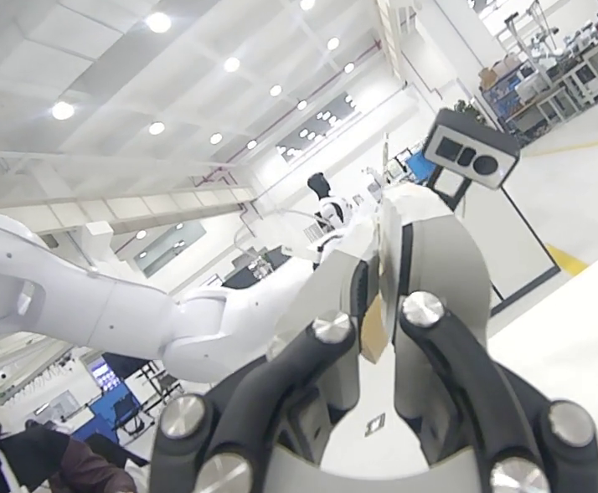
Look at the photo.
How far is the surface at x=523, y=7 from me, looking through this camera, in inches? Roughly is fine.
207in
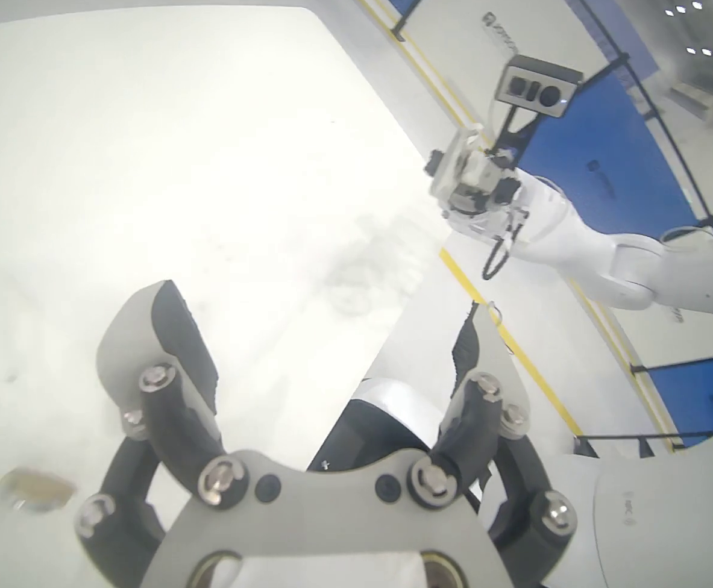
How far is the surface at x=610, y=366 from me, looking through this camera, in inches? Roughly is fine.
121in
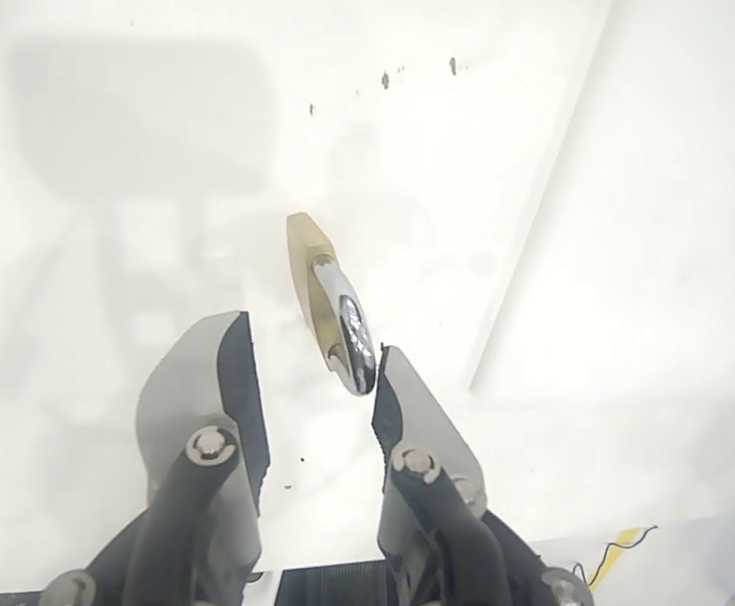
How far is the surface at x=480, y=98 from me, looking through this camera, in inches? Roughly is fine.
6in
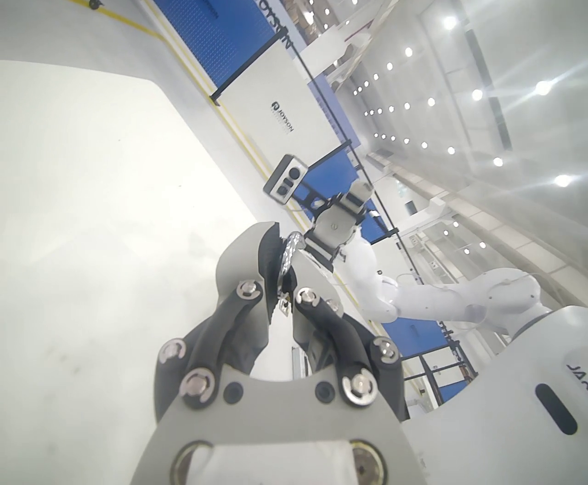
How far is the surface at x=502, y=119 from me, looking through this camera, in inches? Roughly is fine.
176in
